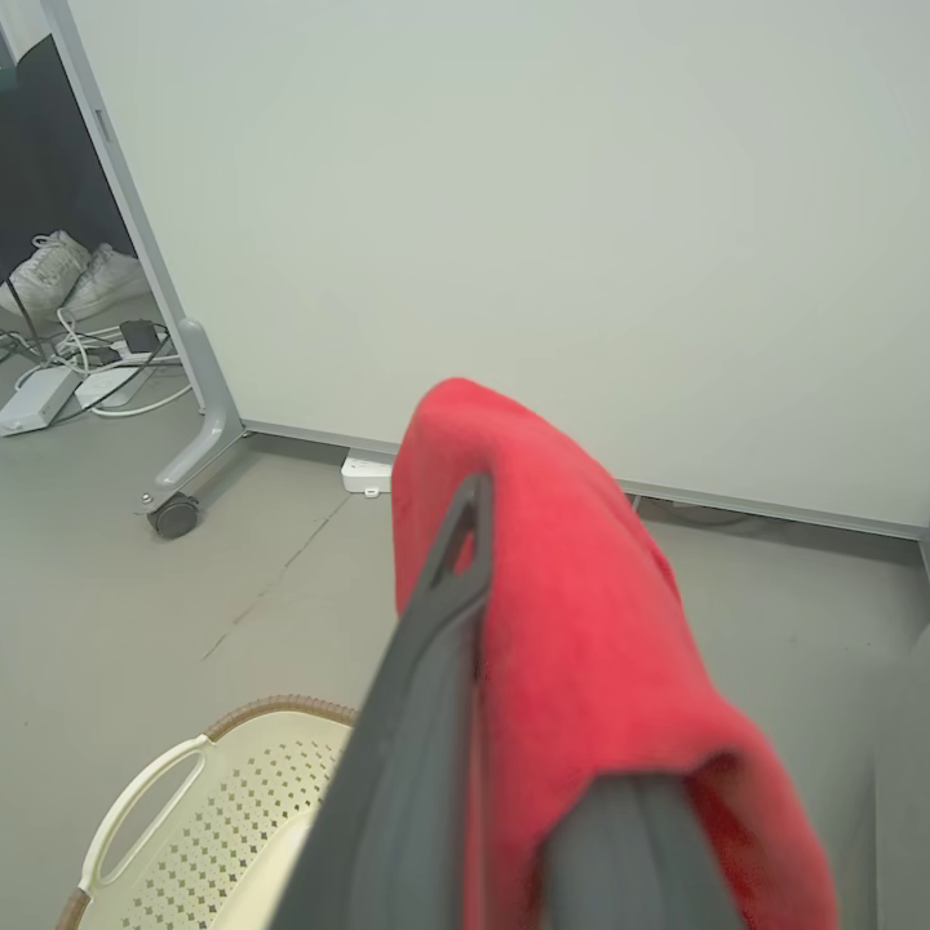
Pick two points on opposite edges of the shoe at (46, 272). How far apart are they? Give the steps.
Real span: about 18.7 cm
Endpoints: (23, 305), (71, 238)
Span in the image = sqrt((71 - 23)^2 + (305 - 238)^2) = 82 px
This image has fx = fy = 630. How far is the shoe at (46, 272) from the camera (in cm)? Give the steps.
Depth = focal length * real span / span in the image = 630 * 18.7 / 82 = 143.7 cm
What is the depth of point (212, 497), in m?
0.927
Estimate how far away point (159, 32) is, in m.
0.621
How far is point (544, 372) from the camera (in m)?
0.719
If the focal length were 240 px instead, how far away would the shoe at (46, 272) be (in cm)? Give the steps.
Depth = focal length * real span / span in the image = 240 * 18.7 / 82 = 54.7 cm
